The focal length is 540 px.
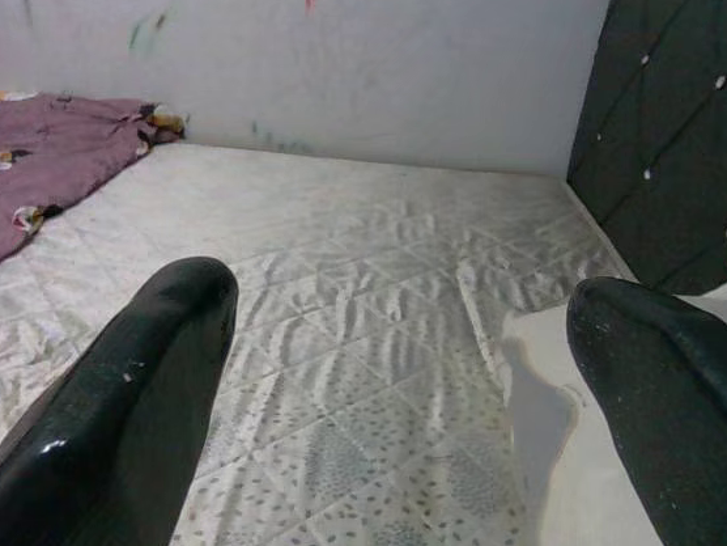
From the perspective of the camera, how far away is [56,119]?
133.1 centimetres

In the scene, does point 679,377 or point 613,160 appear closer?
point 679,377

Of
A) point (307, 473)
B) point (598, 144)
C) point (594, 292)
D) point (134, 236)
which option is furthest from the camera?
point (598, 144)

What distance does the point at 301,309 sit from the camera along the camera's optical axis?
2.617ft

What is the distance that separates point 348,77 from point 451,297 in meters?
0.726

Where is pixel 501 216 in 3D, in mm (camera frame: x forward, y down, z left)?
(1127, -120, -296)

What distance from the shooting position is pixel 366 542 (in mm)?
491

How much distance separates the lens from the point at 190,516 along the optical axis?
1.641 ft

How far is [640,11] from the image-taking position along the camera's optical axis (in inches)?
39.40

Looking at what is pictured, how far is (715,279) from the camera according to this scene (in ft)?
2.341

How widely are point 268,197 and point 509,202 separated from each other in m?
0.539

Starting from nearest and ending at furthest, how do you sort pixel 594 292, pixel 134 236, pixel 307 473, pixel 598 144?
1. pixel 594 292
2. pixel 307 473
3. pixel 134 236
4. pixel 598 144

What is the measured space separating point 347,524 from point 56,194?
88.9cm

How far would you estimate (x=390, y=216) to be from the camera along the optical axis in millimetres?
1097

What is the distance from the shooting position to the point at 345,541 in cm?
49.0

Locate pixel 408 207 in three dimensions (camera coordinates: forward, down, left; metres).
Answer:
(1.141, -0.141, -0.098)

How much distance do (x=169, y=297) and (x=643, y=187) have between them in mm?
1006

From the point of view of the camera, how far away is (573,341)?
0.103 metres

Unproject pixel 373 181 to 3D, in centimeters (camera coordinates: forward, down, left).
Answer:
(125.8, -21.8, -2.4)

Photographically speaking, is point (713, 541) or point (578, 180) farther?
point (578, 180)

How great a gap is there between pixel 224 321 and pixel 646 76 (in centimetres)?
107.6

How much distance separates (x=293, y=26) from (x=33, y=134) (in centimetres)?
67.7

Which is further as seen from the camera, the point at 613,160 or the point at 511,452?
the point at 613,160
